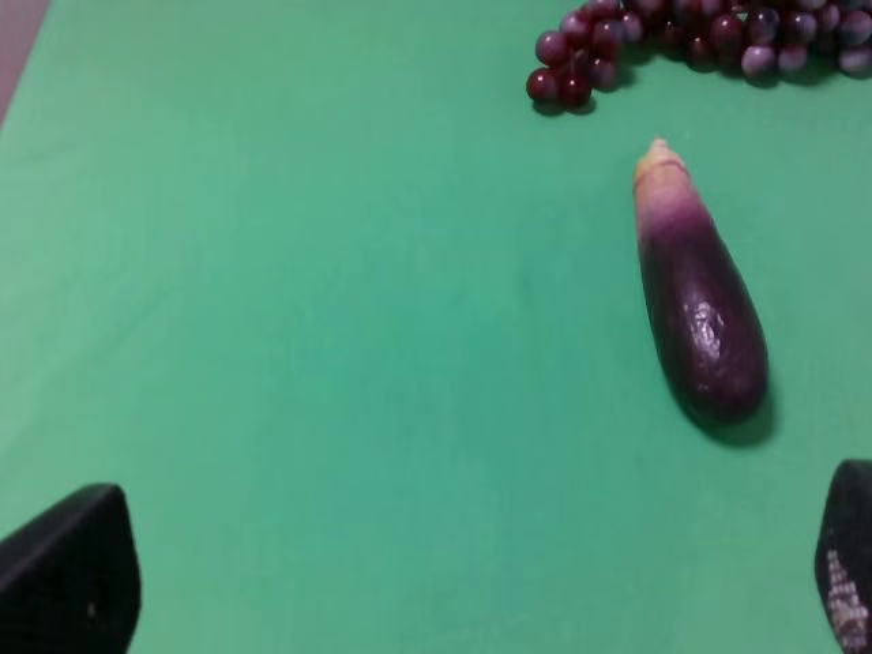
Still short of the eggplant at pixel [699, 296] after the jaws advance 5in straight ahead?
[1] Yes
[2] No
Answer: [1]
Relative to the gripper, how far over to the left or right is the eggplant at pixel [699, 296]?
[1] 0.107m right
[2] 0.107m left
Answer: [1]
